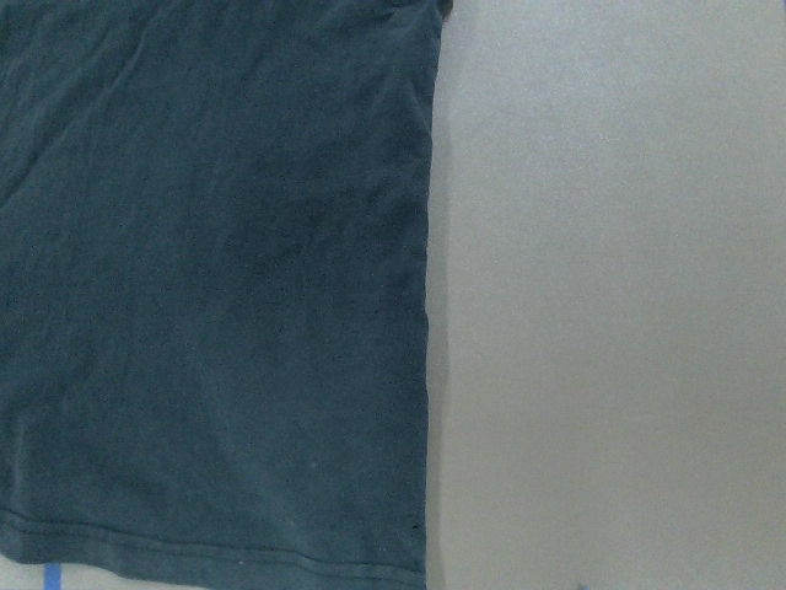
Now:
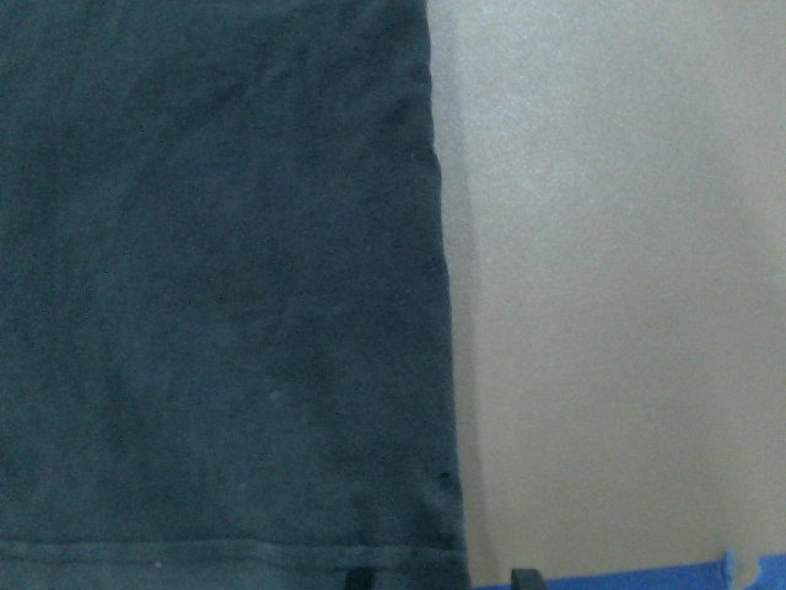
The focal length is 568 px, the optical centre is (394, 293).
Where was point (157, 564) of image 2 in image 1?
[240, 562]
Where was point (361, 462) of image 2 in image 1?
[366, 513]
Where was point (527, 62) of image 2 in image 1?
[494, 243]
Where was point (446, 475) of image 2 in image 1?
[416, 527]
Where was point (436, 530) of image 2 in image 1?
[408, 559]
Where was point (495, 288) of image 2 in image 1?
[458, 405]
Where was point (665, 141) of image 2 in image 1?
[582, 312]
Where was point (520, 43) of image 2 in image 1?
[491, 228]
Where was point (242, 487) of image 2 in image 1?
[292, 520]
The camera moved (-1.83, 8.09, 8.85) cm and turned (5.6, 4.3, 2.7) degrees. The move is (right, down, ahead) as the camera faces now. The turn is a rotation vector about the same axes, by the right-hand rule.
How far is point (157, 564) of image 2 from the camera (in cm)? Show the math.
Same point in image 1: (240, 562)
Lens distortion: small
Corrected for the turn = (240, 562) rotated by (-5.6, -4.3, -2.7) degrees = (199, 650)
Disparity in y = 650 - 564 = 86 px
Pixels from centre = 650 - 293 = 357 px
Depth = (focal length · move down - pixels from centre · move ahead) / disparity = (568 · 8.09 - 357 · 8.85) / 86 = (4595.12 - 3159.45) / 86 = 1435.67 / 86 = 16.7 cm
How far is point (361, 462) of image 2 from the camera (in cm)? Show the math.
Same point in image 1: (366, 513)
Lens distortion: small
Corrected for the turn = (366, 513) rotated by (-5.6, -4.3, -2.7) degrees = (333, 583)
Disparity in y = 583 - 462 = 121 px
Pixels from centre = 583 - 293 = 290 px
Depth = (focal length · move down - pixels from centre · move ahead) / disparity = (568 · 8.09 - 290 · 8.85) / 121 = (4595.12 - 2566.5) / 121 = 2028.62 / 121 = 16.8 cm
